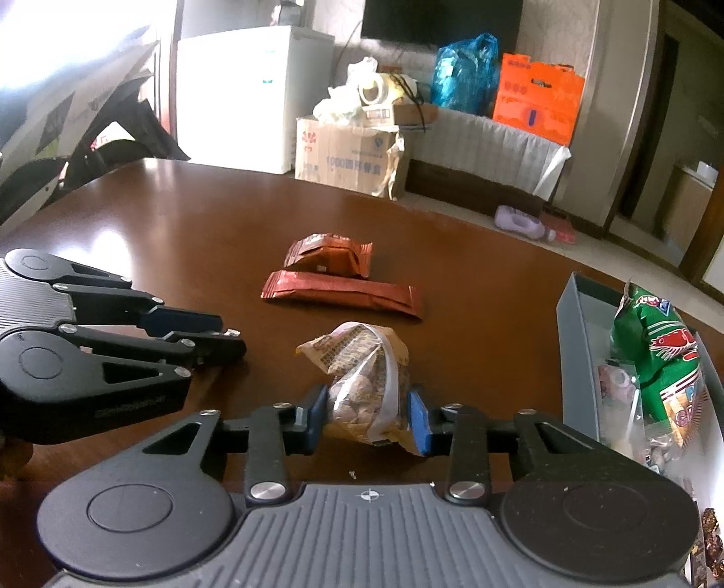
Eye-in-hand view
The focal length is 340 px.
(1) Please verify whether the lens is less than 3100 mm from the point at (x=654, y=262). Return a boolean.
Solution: True
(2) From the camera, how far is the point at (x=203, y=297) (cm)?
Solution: I'd estimate 23.8 cm.
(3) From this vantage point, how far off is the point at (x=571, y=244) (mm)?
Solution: 1588 mm.
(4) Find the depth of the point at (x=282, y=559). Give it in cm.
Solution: 4.2 cm from the camera.
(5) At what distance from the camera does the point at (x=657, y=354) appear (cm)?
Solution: The point at (x=657, y=354) sits about 16.3 cm away.
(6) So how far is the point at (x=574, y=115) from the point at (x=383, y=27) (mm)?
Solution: Just about 1250 mm.
